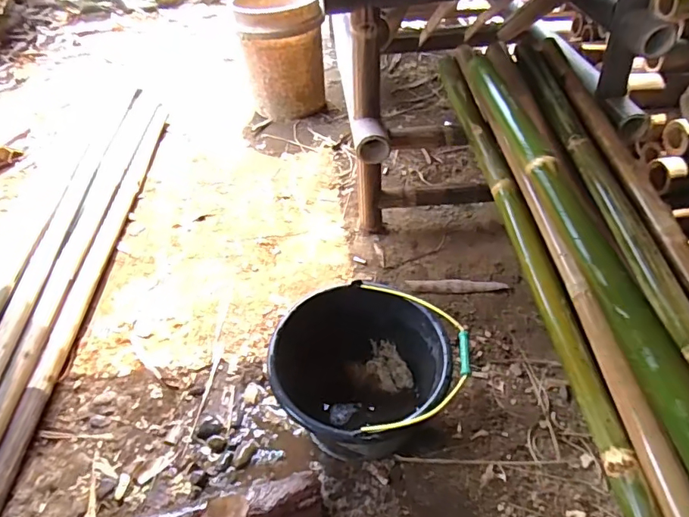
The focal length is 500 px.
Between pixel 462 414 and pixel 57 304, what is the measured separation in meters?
0.83

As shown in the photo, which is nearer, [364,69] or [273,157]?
[364,69]

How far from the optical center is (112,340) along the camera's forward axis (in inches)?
41.37

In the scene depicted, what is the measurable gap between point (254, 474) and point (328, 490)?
0.13m

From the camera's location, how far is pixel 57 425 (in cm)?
91.1

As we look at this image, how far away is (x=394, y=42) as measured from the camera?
51.96 inches

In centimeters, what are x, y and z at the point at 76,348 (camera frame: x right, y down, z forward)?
(-54.8, 18.3, 101.3)

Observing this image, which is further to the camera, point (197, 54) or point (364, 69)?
point (197, 54)

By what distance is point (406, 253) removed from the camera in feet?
3.93

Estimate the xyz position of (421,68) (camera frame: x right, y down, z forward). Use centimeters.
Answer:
(29.7, -74.0, 191.4)

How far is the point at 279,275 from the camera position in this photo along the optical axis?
3.817 ft

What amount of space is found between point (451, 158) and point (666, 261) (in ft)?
2.50

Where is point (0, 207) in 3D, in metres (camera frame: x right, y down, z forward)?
(-0.976, -0.145, 1.381)

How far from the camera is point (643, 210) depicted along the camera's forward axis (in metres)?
0.83

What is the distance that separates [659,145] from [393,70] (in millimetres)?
1063

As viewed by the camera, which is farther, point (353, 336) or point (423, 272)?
point (423, 272)

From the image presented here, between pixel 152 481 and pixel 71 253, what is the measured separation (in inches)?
21.96

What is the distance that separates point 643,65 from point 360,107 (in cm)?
68.4

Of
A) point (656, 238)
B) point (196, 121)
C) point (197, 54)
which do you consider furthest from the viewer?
point (197, 54)

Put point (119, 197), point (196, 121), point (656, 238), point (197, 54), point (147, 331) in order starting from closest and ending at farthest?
point (656, 238) → point (147, 331) → point (119, 197) → point (196, 121) → point (197, 54)

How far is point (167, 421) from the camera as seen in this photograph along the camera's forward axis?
91.5 centimetres

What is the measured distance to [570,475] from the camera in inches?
33.05

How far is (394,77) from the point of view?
1868 mm
